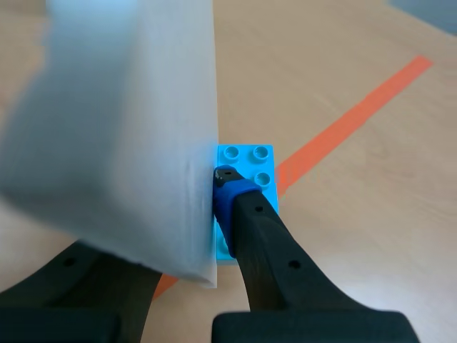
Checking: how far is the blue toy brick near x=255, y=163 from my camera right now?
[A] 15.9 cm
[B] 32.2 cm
[A]
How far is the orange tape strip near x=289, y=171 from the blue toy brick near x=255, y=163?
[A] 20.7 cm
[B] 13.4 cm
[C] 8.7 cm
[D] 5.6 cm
[C]
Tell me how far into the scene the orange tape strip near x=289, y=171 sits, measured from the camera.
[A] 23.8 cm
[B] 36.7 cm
[A]
